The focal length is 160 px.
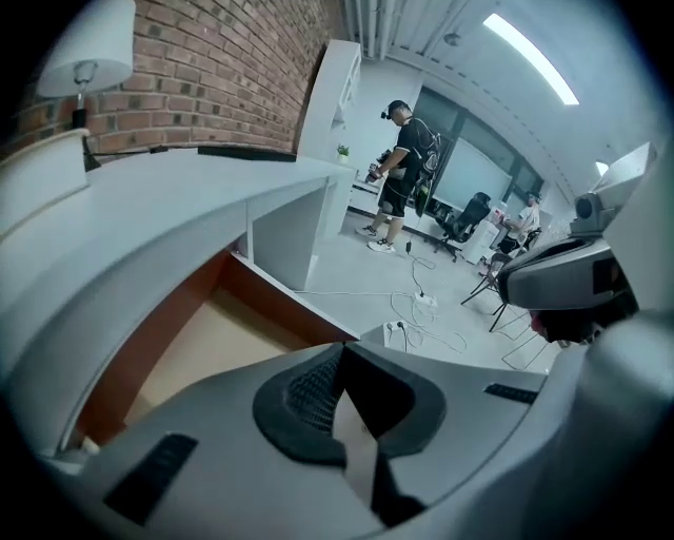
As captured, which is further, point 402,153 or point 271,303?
point 402,153

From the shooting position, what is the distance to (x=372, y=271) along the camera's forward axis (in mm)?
1403

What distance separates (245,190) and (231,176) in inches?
1.18

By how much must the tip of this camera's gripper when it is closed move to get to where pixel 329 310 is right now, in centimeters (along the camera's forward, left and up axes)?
(82.6, 6.3, -21.3)

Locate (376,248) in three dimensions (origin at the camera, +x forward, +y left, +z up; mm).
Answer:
(1758, -432, 205)

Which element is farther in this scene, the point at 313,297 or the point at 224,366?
the point at 313,297

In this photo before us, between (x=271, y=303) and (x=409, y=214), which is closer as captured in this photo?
(x=271, y=303)

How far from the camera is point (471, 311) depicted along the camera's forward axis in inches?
52.03

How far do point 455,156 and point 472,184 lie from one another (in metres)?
0.664

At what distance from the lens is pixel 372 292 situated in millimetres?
1172

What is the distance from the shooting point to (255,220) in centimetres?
75.4

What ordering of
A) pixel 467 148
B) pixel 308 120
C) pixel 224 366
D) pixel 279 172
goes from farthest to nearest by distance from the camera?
pixel 467 148 → pixel 308 120 → pixel 224 366 → pixel 279 172

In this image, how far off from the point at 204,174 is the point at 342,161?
5.307ft

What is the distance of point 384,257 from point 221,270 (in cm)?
162.9

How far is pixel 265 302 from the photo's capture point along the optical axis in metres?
0.264

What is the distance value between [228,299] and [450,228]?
9.662 ft

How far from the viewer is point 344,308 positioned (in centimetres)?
98.1

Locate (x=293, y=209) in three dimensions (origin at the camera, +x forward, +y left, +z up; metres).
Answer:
(0.696, 0.208, 0.265)

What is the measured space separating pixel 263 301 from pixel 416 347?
0.973 metres

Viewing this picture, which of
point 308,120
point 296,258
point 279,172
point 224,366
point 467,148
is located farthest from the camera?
point 467,148

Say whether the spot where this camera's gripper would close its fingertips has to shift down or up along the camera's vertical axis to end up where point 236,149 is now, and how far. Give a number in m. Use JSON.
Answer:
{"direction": "up", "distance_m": 0.229}

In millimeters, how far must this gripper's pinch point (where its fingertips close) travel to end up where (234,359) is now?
227

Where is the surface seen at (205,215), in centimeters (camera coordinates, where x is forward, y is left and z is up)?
(6.5, 6.7, 2.6)

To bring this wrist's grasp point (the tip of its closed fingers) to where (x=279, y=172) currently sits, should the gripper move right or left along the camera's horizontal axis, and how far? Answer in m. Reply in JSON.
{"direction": "left", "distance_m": 0.074}

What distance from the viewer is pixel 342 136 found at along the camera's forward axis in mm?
2114

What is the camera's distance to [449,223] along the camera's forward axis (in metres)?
2.294

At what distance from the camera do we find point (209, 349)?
0.627 ft
